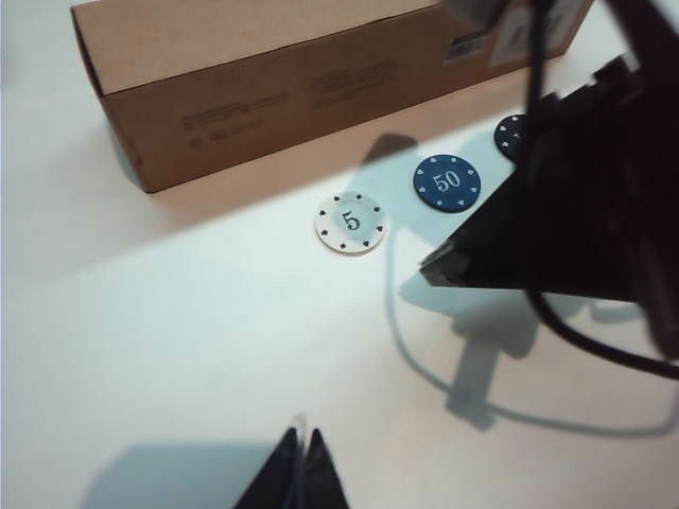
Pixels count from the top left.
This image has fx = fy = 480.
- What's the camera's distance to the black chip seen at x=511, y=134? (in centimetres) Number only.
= 29.3
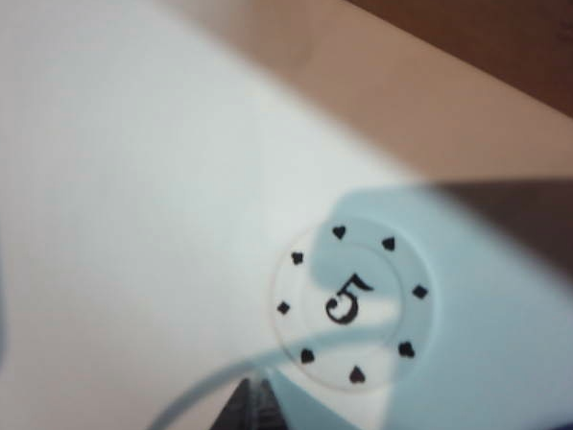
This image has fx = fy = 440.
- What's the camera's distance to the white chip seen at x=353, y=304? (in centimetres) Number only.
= 10.0
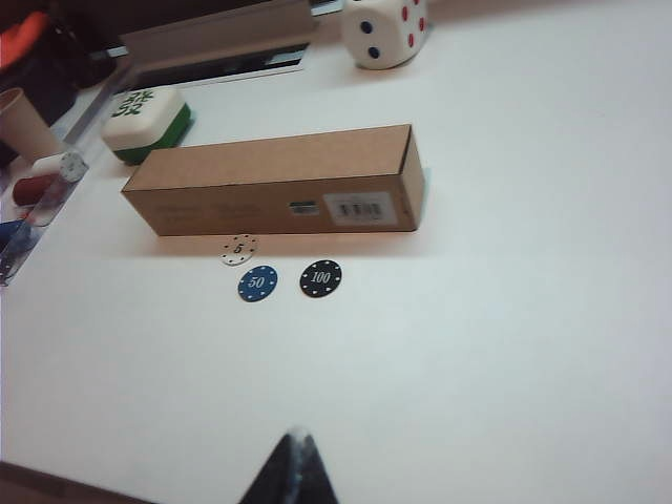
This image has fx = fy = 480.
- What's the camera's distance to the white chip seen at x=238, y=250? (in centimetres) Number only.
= 47.0
